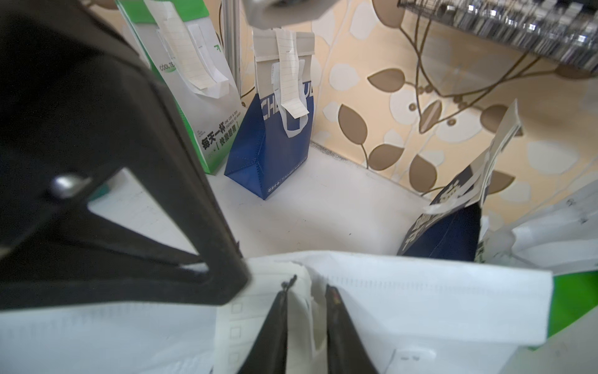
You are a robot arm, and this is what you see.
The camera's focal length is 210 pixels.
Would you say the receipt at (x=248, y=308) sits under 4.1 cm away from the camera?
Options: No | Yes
No
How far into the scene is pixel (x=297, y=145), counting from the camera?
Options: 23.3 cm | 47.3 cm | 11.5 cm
47.3 cm
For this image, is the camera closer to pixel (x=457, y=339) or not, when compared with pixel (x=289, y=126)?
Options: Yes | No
Yes
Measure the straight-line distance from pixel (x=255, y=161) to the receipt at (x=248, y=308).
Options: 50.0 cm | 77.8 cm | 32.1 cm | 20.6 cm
32.1 cm
